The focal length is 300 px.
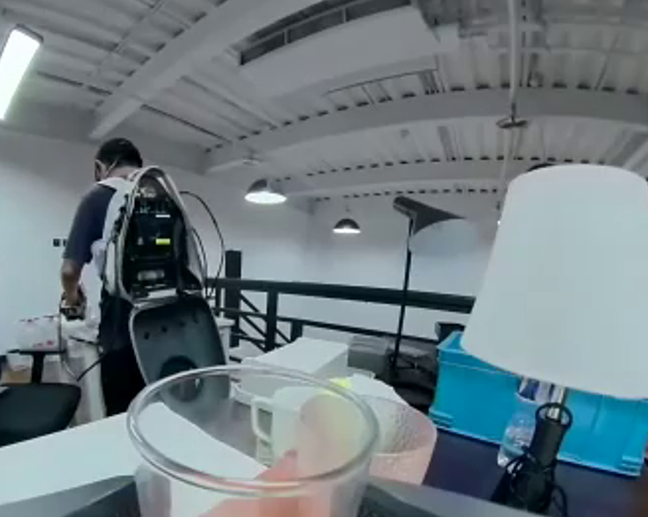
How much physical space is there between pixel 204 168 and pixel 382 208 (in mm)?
2894

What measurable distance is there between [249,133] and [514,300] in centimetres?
429.6

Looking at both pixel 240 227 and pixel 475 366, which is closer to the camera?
pixel 475 366

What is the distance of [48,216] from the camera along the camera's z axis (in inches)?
97.93

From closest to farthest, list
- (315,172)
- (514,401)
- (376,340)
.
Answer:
(514,401) < (376,340) < (315,172)

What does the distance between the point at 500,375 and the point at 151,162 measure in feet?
13.86

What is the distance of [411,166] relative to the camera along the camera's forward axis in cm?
483.5

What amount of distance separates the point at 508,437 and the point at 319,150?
4.45m

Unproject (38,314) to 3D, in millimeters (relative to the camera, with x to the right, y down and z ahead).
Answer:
(-3048, 443, 2270)

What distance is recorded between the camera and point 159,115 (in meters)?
3.19

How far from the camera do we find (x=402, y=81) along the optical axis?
2985 mm

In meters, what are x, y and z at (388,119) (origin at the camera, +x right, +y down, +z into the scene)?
(0.719, -1.503, 3.310)

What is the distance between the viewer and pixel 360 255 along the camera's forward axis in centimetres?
523.7

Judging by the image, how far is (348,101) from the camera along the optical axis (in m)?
3.39

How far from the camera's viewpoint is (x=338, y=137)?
11.880ft

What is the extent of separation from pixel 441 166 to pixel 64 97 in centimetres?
498.6

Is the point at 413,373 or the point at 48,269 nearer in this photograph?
the point at 413,373

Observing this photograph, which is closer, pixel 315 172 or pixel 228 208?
pixel 228 208

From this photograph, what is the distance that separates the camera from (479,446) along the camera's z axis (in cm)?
43.1

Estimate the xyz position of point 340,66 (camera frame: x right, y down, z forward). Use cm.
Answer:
(18.1, -147.3, 225.4)

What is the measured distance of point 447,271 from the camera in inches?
185.88

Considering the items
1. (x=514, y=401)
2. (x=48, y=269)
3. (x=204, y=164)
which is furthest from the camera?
(x=204, y=164)

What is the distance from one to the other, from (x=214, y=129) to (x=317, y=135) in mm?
1341
